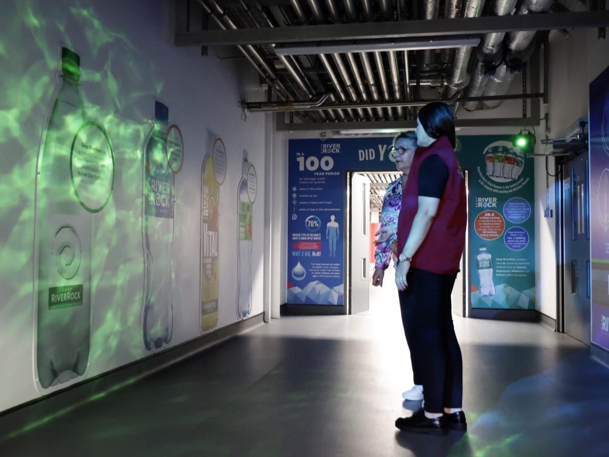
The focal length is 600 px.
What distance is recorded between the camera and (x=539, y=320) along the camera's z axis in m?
7.90

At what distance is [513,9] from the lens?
4233mm

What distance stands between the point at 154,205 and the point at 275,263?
3.99m

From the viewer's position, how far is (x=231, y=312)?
6357mm

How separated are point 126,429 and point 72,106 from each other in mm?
1744

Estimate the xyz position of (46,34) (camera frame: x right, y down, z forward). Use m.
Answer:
(-1.32, -0.99, 3.10)

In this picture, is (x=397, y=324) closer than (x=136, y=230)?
No

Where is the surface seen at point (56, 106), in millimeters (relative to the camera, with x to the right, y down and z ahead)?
(-1292, -632, 3154)

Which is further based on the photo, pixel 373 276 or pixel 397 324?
pixel 397 324

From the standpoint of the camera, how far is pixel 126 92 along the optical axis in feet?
13.0

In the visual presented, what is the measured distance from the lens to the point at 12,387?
274 centimetres

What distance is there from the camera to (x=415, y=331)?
2.79 meters

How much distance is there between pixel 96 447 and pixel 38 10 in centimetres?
212

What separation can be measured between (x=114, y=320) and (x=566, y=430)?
2.60 meters

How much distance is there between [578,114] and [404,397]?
12.2ft

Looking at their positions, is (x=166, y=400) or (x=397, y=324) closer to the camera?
(x=166, y=400)

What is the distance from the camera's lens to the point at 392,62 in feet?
18.3

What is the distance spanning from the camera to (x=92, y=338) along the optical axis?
3.47m

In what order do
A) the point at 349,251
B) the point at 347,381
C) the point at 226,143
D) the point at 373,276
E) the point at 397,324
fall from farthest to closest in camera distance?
the point at 349,251 → the point at 397,324 → the point at 226,143 → the point at 347,381 → the point at 373,276

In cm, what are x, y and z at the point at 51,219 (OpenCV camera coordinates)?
(-129, -5, 308)

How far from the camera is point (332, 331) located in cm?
677

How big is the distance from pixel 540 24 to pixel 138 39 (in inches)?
107

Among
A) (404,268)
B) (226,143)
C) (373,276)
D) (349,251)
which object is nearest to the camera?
(404,268)
